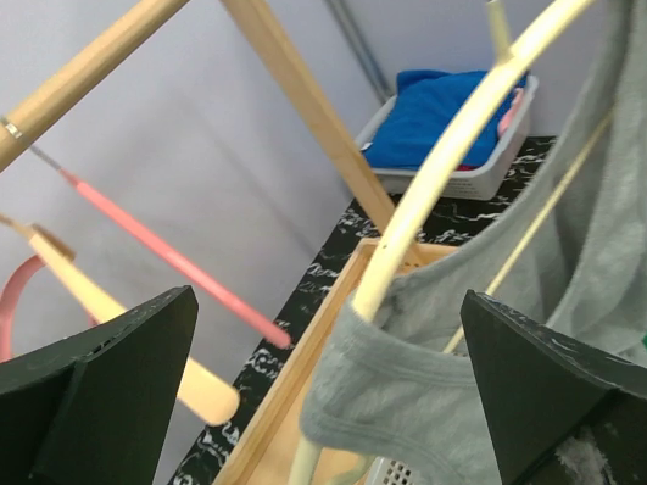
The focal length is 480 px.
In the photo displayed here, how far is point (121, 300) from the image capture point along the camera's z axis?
725mm

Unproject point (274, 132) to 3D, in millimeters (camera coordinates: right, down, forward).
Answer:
(-92, -208, 898)

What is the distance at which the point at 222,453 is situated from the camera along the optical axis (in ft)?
2.59

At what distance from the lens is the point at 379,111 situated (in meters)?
1.07

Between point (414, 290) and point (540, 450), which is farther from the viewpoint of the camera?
point (414, 290)

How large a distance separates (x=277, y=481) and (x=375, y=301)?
24.32 inches

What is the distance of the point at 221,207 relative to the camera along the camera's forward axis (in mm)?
832

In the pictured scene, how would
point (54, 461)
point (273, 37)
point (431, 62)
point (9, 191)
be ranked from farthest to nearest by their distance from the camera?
point (431, 62) > point (9, 191) > point (273, 37) > point (54, 461)

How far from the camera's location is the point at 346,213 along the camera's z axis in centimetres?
105.0

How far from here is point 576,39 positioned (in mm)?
771

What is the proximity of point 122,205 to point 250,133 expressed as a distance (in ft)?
0.87

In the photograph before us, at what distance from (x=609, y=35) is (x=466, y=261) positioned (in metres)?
0.14

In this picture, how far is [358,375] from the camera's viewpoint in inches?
7.21

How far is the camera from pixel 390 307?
20.1 centimetres

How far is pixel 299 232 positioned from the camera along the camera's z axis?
0.97m

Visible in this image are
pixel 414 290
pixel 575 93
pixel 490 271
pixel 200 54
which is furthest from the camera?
pixel 575 93

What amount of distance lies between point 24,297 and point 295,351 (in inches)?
15.55

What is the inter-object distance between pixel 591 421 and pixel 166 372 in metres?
0.10

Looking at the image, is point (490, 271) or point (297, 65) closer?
point (490, 271)

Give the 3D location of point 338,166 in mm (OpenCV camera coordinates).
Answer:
(21, -109, 682)

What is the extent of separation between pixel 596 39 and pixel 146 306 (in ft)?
2.85

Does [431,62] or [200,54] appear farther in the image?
[431,62]

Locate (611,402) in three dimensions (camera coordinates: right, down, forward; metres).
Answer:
(0.045, 0.025, 0.072)
